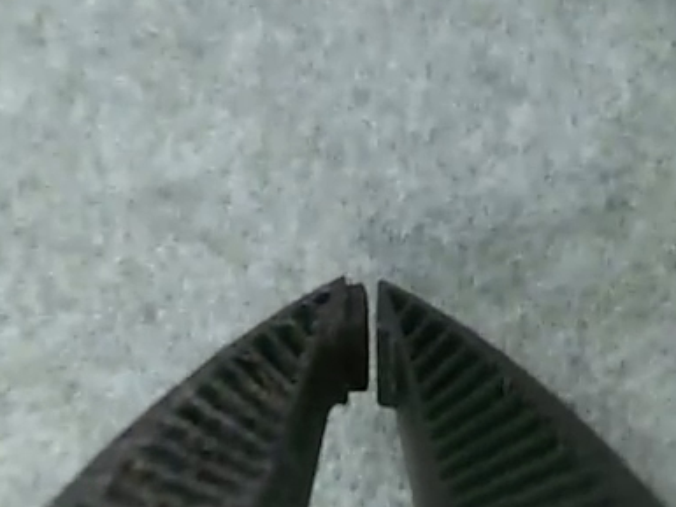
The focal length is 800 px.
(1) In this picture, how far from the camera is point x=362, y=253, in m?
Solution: Around 0.137 m.
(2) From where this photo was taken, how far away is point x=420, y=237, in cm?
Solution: It's about 13.6 cm away.
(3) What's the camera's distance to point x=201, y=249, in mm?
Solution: Around 139 mm.
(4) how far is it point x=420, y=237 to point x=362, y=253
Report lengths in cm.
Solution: Close to 1.0 cm.
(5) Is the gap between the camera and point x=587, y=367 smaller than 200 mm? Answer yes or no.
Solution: Yes.
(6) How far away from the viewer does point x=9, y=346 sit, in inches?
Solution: Depth: 5.6 in.
